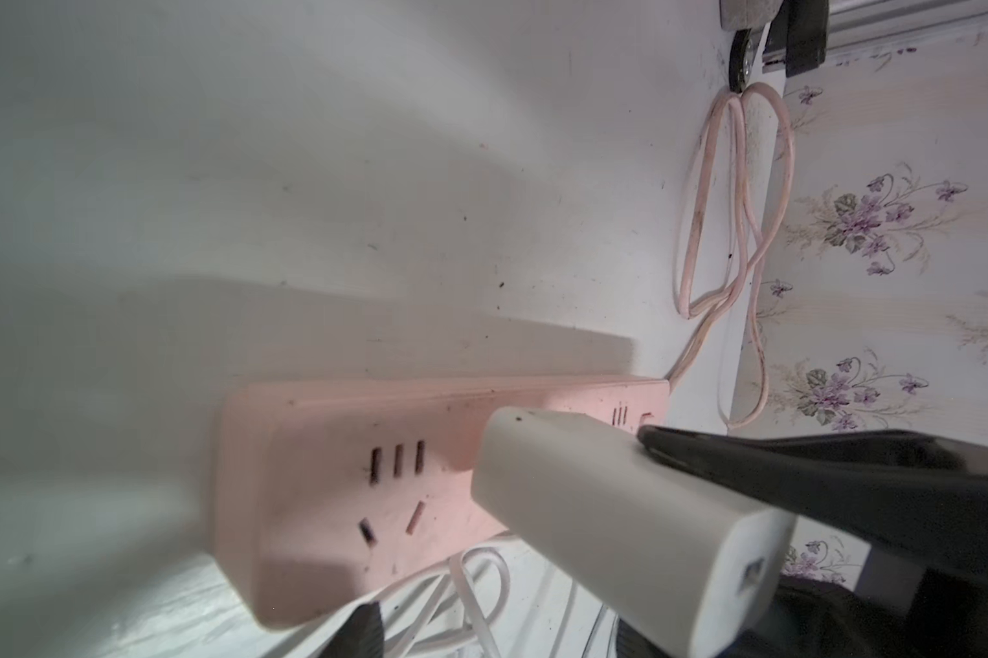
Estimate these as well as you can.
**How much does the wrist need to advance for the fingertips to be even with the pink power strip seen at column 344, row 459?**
1.1 centimeters

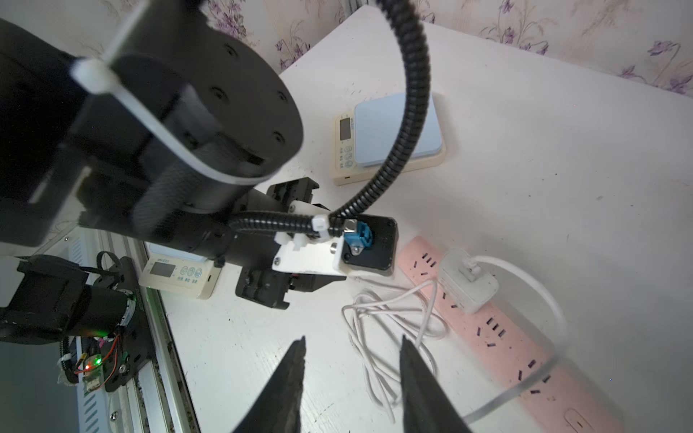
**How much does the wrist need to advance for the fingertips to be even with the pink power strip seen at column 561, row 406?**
5.0 centimeters

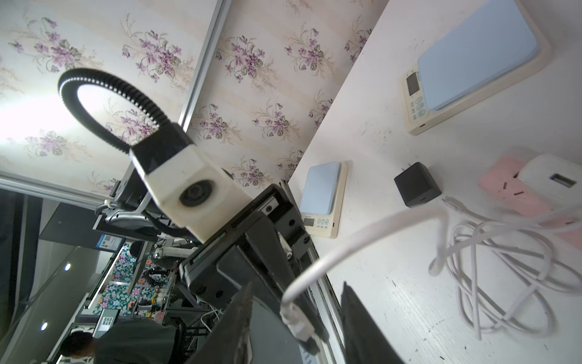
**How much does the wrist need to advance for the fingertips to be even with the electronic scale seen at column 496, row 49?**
25.4 centimeters

